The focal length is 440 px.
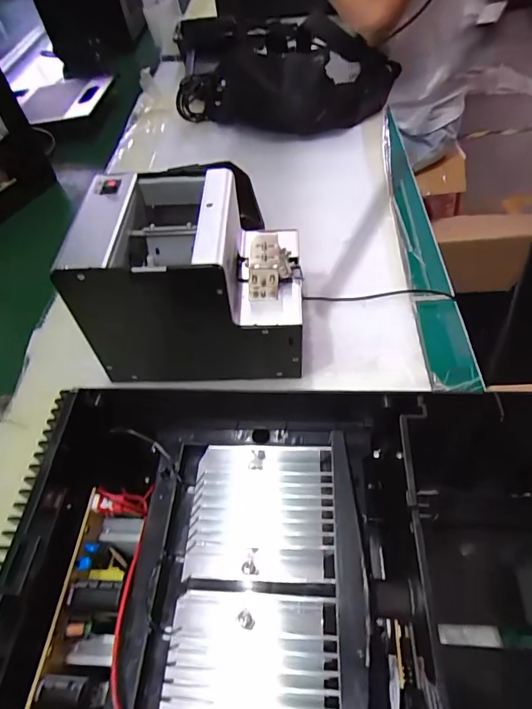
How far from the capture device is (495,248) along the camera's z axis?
39.76 inches

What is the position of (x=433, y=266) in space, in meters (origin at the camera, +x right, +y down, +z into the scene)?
(0.191, -0.101, 0.501)

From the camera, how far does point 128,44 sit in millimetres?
1055

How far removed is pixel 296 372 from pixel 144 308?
147mm

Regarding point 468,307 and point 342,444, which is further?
point 468,307

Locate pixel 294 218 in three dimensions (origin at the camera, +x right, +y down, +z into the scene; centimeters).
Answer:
(3.8, -18.1, 58.4)

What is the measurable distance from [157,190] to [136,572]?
0.304 m

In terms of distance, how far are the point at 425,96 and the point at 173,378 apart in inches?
39.50

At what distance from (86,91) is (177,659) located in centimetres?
92.5

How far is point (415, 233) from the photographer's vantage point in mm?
526

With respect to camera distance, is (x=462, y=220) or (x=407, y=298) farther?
(x=462, y=220)

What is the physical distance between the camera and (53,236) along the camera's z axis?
0.742m

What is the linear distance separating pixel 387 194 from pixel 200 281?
0.380 m

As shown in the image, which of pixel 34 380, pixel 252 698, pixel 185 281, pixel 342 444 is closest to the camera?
pixel 252 698

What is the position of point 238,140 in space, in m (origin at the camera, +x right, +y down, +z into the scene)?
(-0.044, -0.342, 0.700)

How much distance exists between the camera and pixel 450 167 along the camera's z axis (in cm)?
113.3

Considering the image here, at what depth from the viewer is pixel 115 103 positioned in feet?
2.818

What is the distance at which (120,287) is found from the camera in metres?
0.322

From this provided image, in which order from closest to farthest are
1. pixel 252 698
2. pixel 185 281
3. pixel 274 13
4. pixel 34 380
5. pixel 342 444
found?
pixel 252 698
pixel 342 444
pixel 185 281
pixel 34 380
pixel 274 13

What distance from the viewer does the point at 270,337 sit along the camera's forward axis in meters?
0.365

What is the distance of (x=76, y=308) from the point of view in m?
0.336

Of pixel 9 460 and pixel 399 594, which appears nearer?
pixel 399 594

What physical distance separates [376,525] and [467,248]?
0.871 m
